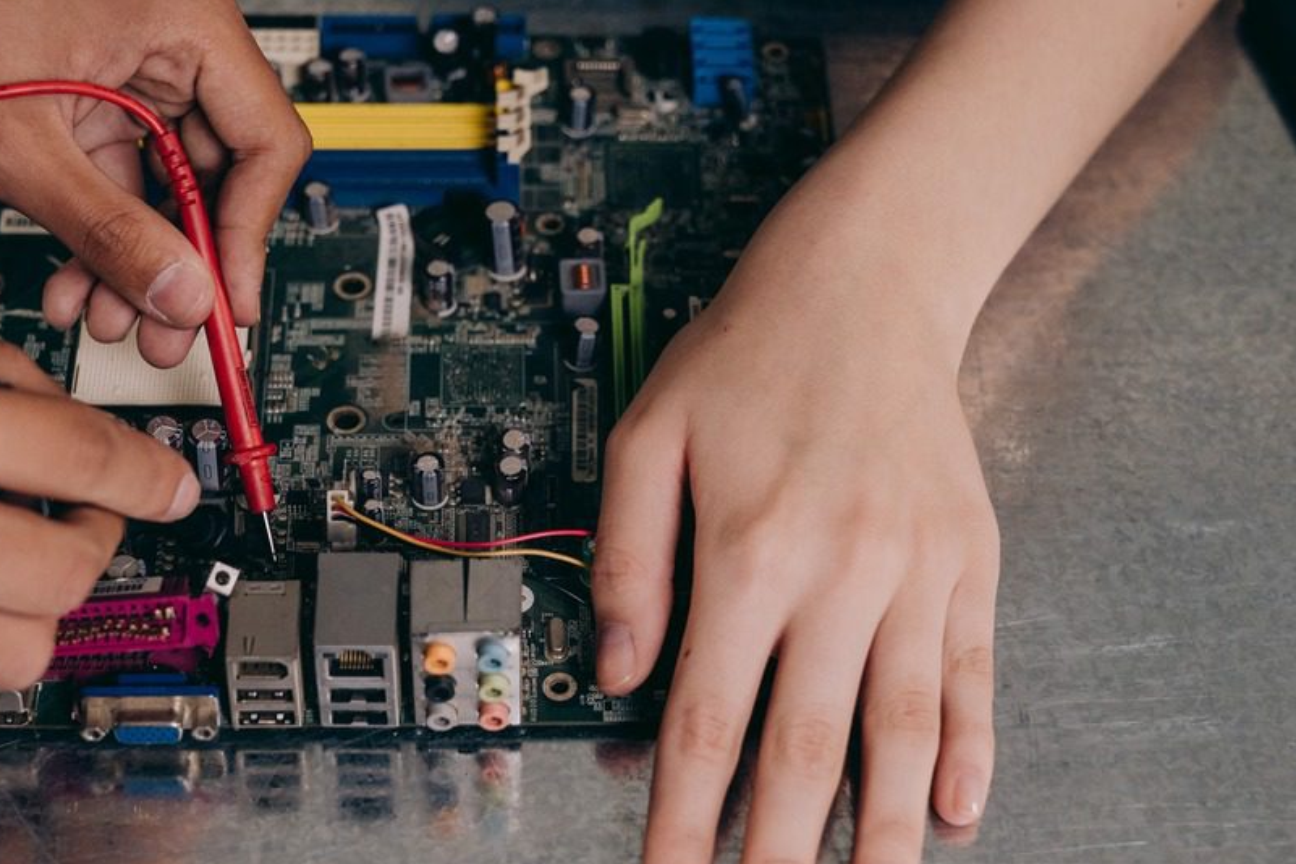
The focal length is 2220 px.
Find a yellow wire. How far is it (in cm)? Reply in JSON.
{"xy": [455, 550], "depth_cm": 53.2}
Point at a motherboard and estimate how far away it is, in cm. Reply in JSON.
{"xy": [403, 381], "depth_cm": 56.3}
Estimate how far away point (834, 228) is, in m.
0.559
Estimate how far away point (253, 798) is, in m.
0.508
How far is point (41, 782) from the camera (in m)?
0.512
